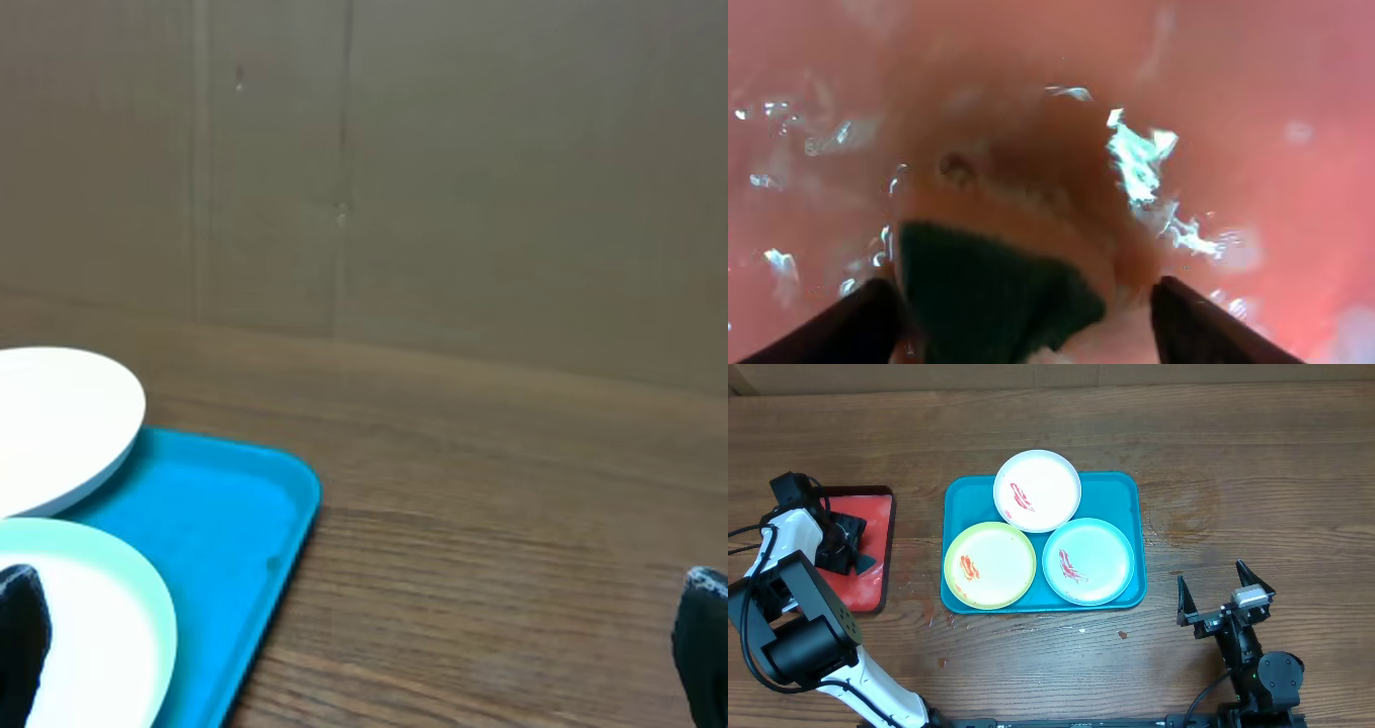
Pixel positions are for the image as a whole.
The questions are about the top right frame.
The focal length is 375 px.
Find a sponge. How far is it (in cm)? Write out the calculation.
Pixel: (997, 300)
Opposite edges: (904, 294), (1096, 294)
Apparent size = 1096 - 904 = 192 px
Actual size ≈ 4.4 cm
Distance from the camera = focal length × actual size / apparent size = 375 × 4.4 / 192 = 8.6 cm
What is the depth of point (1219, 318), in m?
0.070
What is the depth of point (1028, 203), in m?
0.086
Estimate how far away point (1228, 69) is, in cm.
8.9
